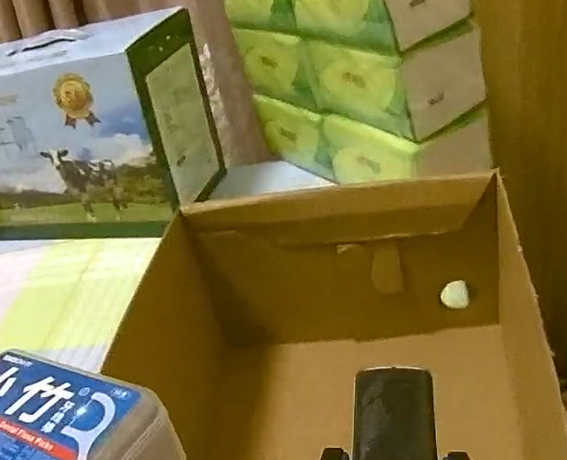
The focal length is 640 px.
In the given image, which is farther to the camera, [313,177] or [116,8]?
[116,8]

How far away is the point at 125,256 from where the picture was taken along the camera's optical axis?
25.26 inches

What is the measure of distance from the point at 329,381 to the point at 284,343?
2.10 inches

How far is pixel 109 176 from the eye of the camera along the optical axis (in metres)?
0.629

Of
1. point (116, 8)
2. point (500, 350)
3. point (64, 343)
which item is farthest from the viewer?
point (116, 8)

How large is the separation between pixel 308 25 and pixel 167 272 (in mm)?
276

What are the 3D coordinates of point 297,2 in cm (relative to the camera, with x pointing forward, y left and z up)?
(55.5, -0.7, 20.1)

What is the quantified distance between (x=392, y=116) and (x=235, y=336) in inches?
8.68

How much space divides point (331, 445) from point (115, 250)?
1.138ft

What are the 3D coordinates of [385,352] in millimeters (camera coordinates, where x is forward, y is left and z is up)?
(455, -72, -87)

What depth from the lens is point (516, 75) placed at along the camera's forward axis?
654 millimetres

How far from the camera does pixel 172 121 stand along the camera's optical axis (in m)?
0.621

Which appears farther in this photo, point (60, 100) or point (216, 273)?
point (60, 100)

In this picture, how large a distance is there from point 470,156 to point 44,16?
1219mm

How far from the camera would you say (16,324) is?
1.936 ft

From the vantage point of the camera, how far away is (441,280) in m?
0.432

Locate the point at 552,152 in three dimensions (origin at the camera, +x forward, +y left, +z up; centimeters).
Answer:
(69.8, -30.1, 9.3)

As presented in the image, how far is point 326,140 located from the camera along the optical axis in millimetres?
638

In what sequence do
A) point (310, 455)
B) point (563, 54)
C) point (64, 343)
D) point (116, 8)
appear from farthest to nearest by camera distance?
point (116, 8) → point (563, 54) → point (64, 343) → point (310, 455)

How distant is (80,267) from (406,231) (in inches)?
14.49

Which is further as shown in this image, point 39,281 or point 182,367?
point 39,281

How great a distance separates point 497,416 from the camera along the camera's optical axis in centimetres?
38.6

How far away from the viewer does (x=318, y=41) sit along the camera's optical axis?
1.851 ft
